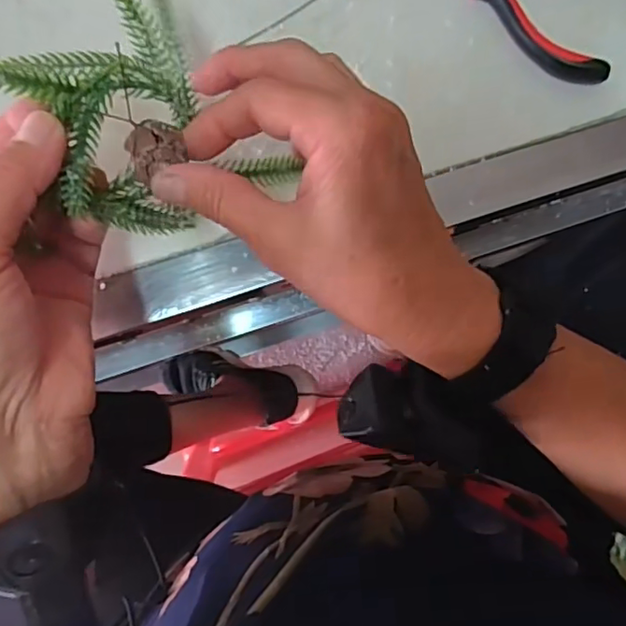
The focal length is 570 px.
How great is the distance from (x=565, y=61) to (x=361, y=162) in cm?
18.1

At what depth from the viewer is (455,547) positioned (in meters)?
0.291

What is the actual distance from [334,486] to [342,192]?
22.8 centimetres

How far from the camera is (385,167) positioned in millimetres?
199

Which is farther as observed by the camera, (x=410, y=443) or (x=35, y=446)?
(x=410, y=443)

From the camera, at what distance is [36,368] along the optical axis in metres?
0.200

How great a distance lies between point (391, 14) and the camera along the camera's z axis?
0.311 metres

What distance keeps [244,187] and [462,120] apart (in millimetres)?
149

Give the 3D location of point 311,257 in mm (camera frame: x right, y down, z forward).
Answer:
(0, -20, 208)

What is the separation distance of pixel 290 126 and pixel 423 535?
0.704 ft

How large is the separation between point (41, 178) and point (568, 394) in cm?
21.4

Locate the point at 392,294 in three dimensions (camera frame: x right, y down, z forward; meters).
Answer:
(0.029, -0.006, 0.204)

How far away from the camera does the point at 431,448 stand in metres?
0.232

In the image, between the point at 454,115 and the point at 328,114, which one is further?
the point at 454,115

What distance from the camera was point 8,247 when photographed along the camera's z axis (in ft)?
0.646

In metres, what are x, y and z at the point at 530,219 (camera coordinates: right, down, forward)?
(0.201, -0.087, 0.520)

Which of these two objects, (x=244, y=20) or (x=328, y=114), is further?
(x=244, y=20)

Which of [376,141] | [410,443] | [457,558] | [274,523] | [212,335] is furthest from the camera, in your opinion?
[212,335]

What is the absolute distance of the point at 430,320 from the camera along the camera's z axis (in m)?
0.209

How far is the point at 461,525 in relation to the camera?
0.995ft

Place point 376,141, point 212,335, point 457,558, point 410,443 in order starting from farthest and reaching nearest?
point 212,335 → point 457,558 → point 410,443 → point 376,141

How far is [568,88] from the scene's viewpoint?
30.7cm
